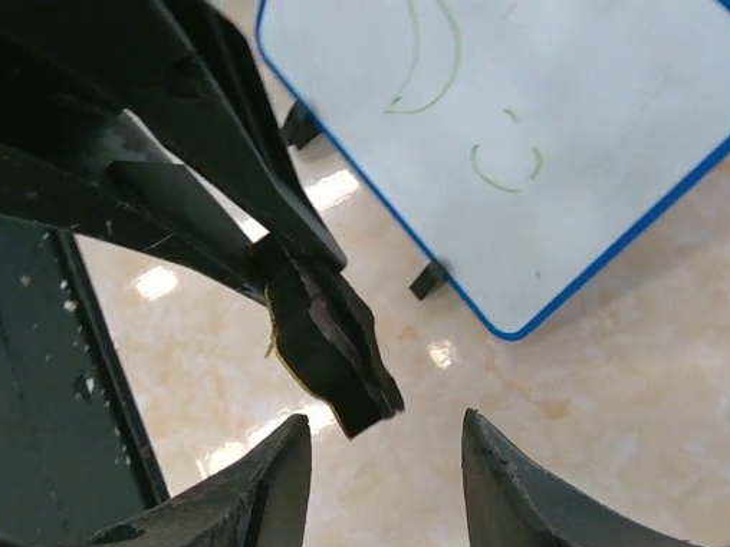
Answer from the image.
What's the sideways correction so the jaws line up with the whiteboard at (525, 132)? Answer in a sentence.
The side offset from the fingertips to the whiteboard works out to 0.069 meters right.
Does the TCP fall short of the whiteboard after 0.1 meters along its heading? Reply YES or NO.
YES
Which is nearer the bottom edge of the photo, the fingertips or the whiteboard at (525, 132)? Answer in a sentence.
The fingertips are closer to the bottom edge than the whiteboard at (525, 132).
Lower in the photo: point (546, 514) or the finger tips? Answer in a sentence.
Point (546, 514) is lower in the photo.
